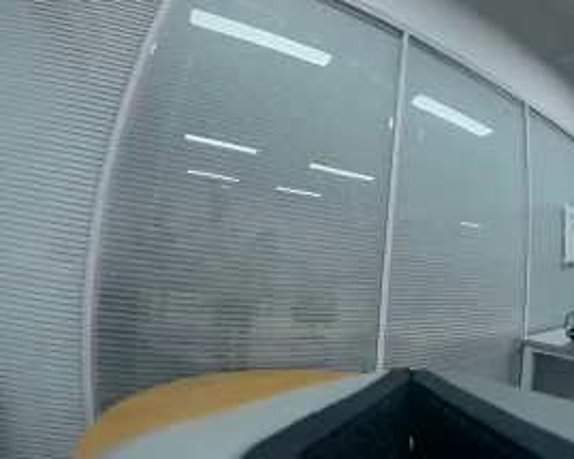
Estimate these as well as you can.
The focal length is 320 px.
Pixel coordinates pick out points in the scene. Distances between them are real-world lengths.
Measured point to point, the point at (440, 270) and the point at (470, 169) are 0.60 m apart.
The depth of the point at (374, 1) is 1.41 m.
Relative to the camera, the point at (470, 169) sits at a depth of 1.51 m.
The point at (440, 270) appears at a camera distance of 1.42 m.
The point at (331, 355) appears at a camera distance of 1.26 m.
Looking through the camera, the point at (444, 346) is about 1.39 m away.
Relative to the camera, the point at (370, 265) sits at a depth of 1.33 m.
